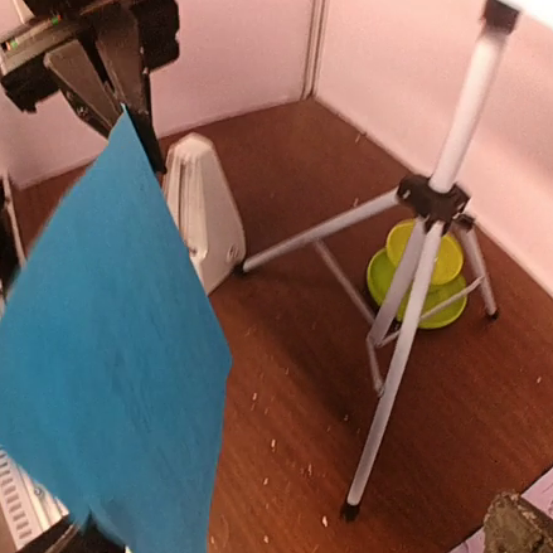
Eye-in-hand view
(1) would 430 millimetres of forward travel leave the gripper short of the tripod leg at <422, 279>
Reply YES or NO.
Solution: NO
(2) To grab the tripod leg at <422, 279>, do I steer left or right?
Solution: right
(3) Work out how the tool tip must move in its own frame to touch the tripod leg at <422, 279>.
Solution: right 99 millimetres, down 36 millimetres and forward 250 millimetres
